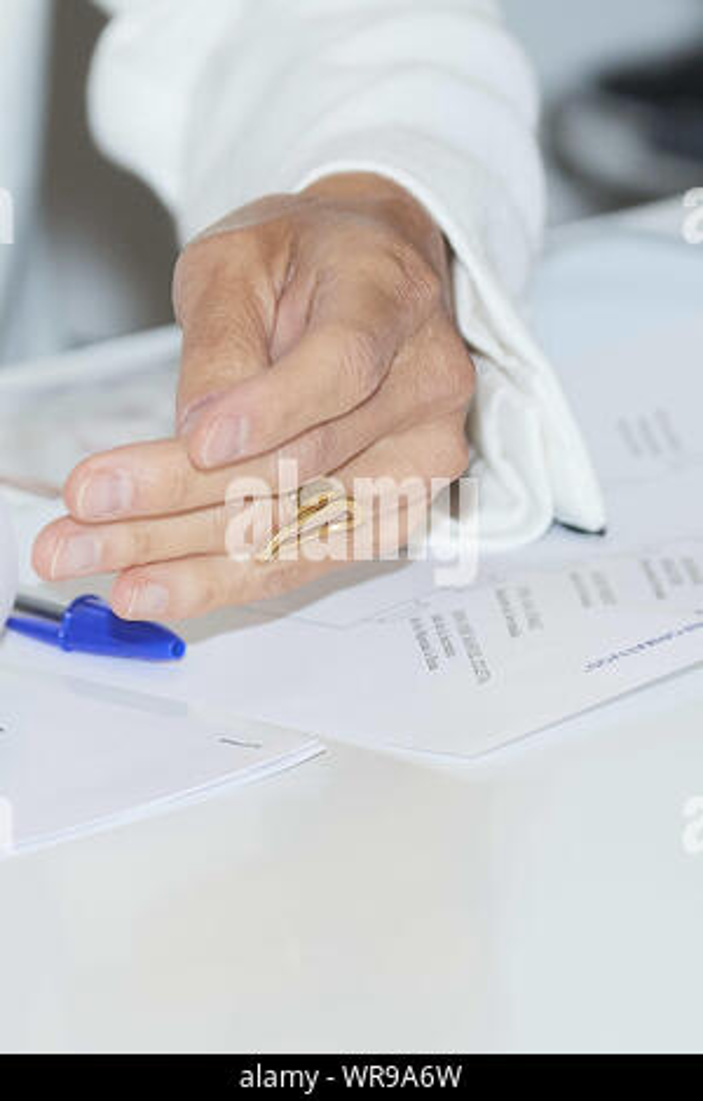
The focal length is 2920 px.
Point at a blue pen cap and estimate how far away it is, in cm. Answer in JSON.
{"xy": [115, 633], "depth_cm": 67.1}
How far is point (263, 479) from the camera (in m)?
0.649
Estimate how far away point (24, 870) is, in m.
0.584
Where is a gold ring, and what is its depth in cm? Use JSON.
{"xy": [315, 518], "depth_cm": 66.5}
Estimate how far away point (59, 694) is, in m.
0.653
